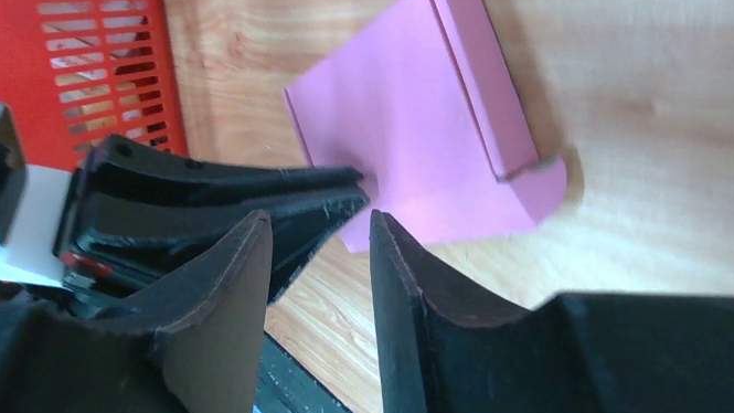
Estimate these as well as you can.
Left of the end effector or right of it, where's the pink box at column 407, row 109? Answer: Right.
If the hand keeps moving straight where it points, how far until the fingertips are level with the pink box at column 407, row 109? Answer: 0.065 metres.
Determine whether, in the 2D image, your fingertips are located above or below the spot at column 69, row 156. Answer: Below.
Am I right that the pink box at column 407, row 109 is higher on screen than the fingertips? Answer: Yes.
